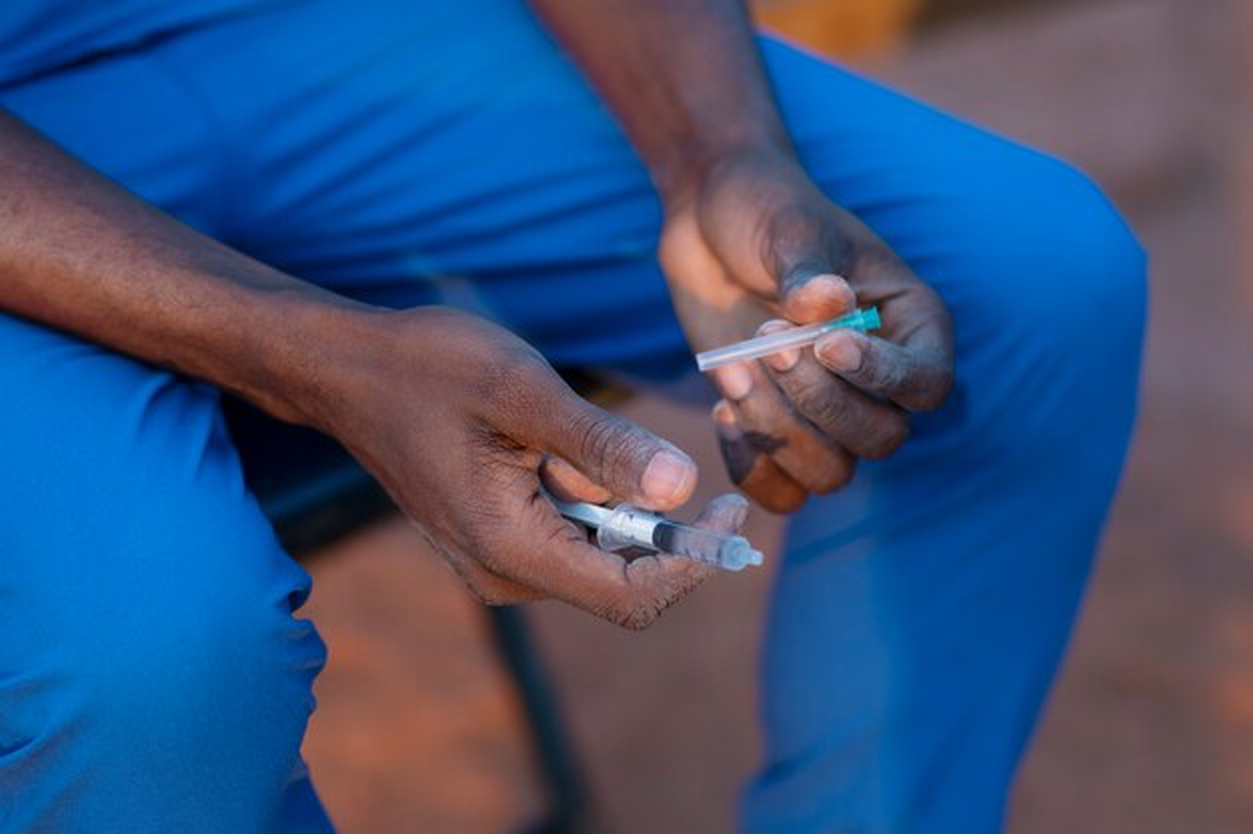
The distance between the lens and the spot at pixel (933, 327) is 1052 mm.
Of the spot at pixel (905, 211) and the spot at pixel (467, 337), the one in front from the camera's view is the spot at pixel (467, 337).
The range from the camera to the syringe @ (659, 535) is 927 mm.
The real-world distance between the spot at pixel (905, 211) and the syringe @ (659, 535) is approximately 295 mm.
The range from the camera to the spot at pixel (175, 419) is 997 mm.
